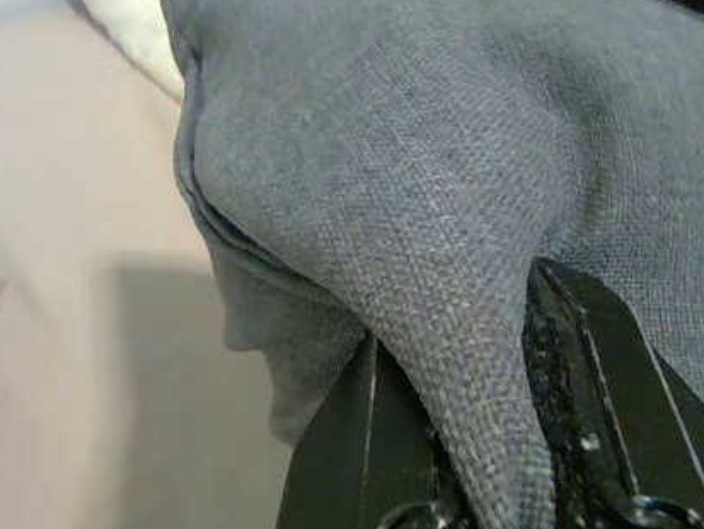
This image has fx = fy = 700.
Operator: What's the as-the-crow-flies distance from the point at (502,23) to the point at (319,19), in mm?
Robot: 37
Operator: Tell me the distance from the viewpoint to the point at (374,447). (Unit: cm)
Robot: 6.6
